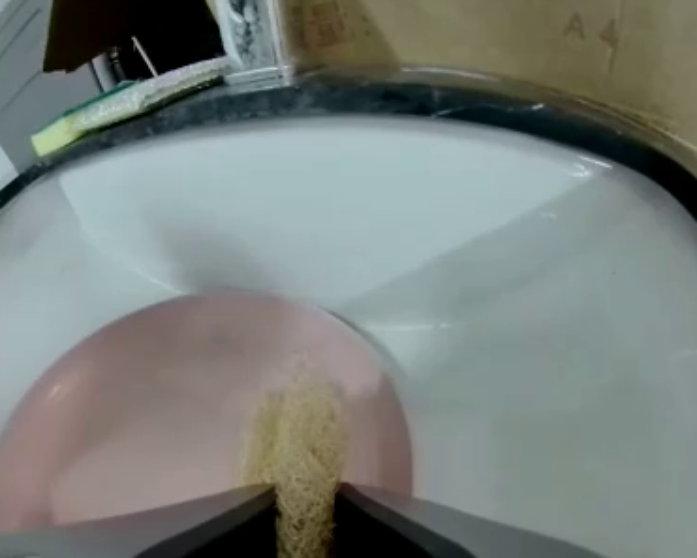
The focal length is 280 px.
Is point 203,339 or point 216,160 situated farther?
point 203,339

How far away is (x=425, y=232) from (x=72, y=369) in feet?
0.852

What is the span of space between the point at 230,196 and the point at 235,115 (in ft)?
0.175

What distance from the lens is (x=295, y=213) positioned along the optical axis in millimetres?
169

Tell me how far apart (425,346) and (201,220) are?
17.6 cm

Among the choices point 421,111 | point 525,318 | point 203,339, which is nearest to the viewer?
point 421,111

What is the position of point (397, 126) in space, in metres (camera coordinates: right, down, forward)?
(0.023, -0.070, 0.128)

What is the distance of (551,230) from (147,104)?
0.223 metres

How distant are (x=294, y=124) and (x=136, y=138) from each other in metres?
0.105

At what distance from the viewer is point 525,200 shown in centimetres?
12.9

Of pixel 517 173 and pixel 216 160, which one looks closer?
pixel 517 173

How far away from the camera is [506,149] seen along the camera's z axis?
0.392 feet

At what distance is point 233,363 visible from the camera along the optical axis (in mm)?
188

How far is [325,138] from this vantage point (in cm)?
14.0

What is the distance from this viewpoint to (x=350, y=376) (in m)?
0.164

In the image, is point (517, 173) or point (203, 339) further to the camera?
point (203, 339)

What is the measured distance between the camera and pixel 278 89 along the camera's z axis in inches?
4.83

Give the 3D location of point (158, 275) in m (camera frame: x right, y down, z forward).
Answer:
(-0.171, -0.010, 0.228)

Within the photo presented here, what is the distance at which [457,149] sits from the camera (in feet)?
0.416

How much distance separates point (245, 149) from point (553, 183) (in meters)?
0.155

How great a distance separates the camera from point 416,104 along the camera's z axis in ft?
0.378

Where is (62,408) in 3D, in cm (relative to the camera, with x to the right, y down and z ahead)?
(-20.9, 8.3, 13.2)

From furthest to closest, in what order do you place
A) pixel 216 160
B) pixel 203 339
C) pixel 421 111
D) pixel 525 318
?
pixel 203 339 > pixel 216 160 > pixel 525 318 > pixel 421 111
